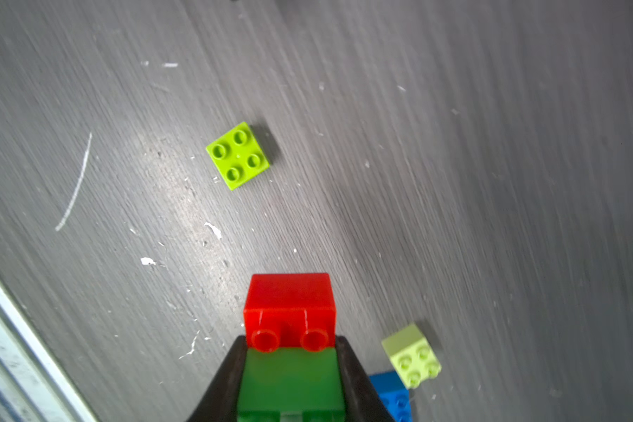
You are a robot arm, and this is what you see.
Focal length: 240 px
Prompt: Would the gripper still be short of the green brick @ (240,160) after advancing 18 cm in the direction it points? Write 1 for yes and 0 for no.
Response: 0

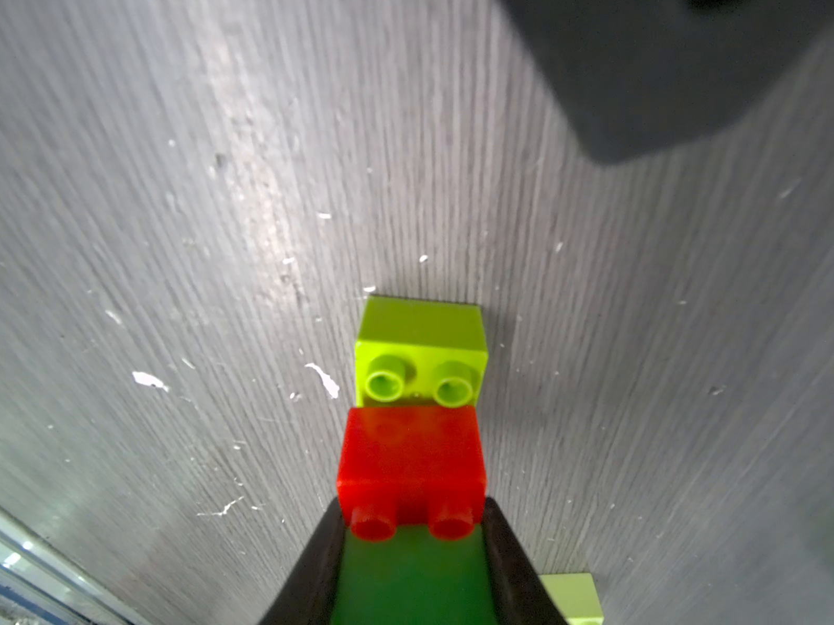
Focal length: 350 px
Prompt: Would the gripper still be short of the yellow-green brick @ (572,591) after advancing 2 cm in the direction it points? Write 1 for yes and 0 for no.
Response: 1

